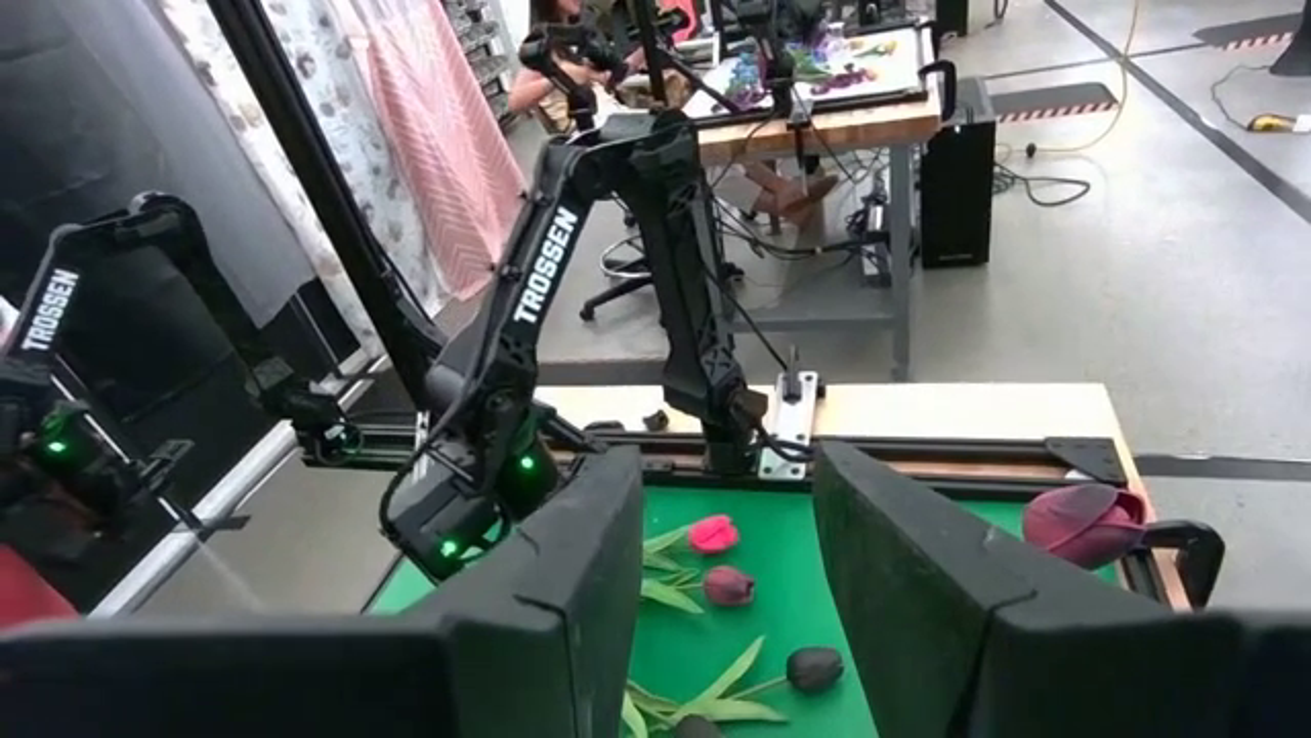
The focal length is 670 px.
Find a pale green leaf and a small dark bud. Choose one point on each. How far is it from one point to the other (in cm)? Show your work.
Pale green leaf: at (722, 710), depth ≈ 54.5 cm
Small dark bud: at (812, 663), depth ≈ 54.0 cm
Gap in the image plane ≈ 8.4 cm
Depth gap = 54.5 − 54.0 = 0.5 cm
Total distance = √(gap in the image plane² + depth gap²) = √(8.4² + 0.5²) = 8.4 cm
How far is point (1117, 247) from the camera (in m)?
2.471
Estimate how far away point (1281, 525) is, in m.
1.447
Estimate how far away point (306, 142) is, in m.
0.637
